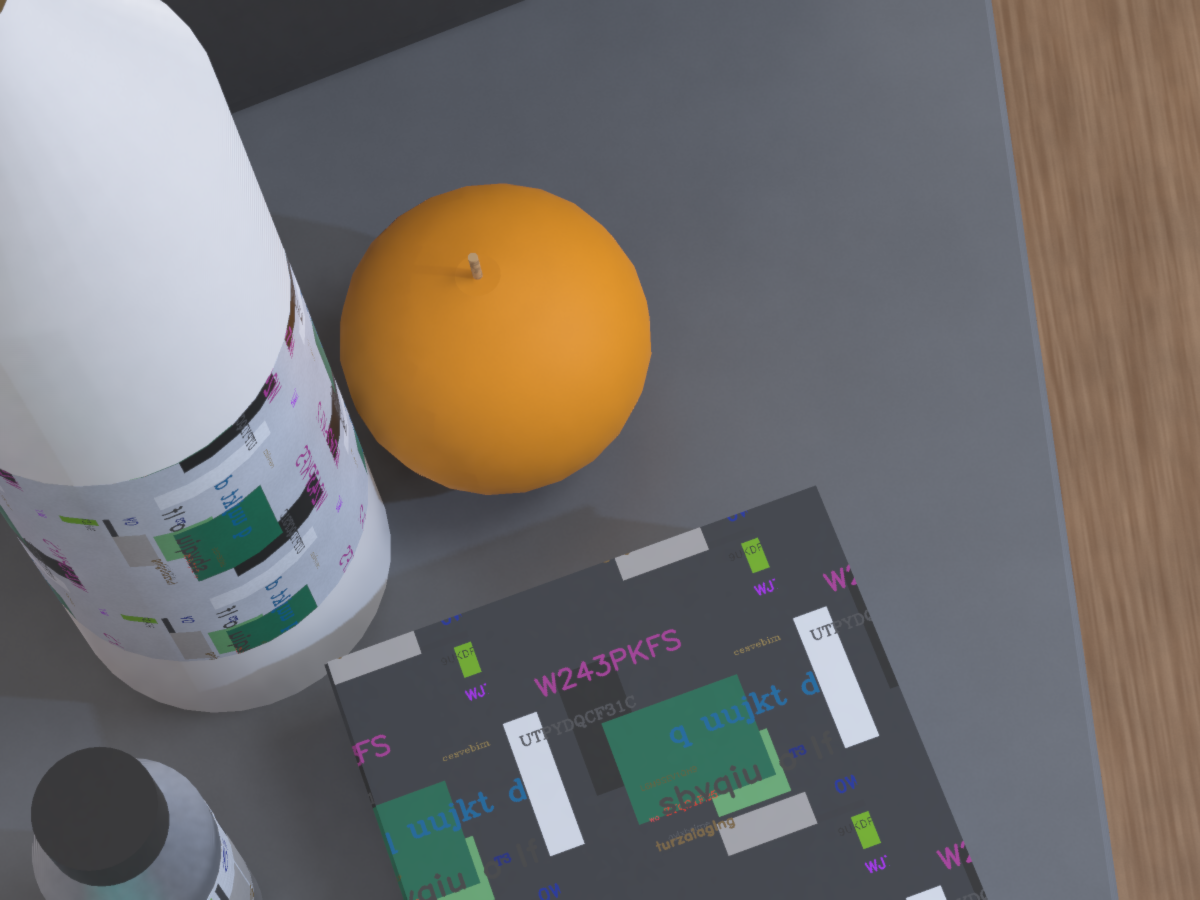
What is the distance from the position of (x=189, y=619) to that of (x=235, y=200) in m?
0.156

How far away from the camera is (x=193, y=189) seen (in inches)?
27.04

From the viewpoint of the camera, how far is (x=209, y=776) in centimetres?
88.8

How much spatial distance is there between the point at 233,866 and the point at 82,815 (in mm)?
60

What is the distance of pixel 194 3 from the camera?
35.32 inches

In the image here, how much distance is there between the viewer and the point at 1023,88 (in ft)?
6.448

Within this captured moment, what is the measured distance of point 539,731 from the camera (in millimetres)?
847

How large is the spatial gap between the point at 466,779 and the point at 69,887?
0.346 ft

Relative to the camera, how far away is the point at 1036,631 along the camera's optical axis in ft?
2.897

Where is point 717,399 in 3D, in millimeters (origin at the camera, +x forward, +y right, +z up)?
(918, 32, 14)

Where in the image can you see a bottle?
(130, 834)

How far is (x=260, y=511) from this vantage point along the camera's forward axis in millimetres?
797

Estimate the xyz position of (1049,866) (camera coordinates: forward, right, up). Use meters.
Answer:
(0.858, 0.114, -0.106)

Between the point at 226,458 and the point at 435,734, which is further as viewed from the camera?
the point at 435,734

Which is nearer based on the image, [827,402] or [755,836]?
[755,836]

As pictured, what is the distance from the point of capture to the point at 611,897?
32.60 inches

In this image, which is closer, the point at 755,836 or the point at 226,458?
the point at 226,458

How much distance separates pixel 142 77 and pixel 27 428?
9.1 centimetres
